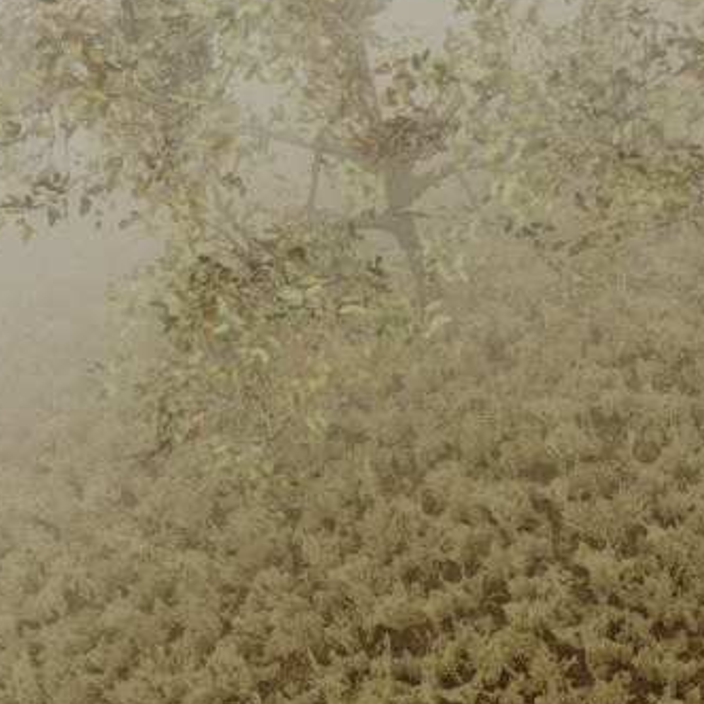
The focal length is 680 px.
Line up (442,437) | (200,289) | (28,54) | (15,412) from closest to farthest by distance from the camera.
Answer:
(200,289)
(442,437)
(28,54)
(15,412)

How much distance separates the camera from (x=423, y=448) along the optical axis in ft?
30.3

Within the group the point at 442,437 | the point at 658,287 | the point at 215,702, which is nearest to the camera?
the point at 215,702

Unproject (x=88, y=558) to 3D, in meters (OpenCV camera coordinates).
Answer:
(-3.60, 2.82, 9.07)

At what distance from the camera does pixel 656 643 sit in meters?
5.98

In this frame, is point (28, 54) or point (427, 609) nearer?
point (427, 609)

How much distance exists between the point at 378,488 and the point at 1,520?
6.01 meters

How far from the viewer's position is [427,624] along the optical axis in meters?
7.12

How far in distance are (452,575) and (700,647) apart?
2.48 m

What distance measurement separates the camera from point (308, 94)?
648 centimetres

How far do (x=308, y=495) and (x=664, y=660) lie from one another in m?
4.27

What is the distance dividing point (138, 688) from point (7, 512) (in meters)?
4.34

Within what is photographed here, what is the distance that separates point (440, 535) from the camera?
7.62 metres

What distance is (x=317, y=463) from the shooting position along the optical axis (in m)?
9.37

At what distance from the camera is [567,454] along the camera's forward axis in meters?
8.22

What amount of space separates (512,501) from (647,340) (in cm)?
369

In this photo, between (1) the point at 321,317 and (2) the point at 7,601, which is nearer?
(1) the point at 321,317

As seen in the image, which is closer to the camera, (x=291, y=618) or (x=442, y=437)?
(x=291, y=618)

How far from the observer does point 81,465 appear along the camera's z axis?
34.2ft

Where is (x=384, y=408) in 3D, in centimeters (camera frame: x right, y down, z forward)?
(43, 77, 908)

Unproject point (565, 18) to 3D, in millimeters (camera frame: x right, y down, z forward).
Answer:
(6724, -10535, 22010)

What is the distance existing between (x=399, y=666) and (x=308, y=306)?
3743 mm

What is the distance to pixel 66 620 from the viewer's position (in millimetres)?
8333
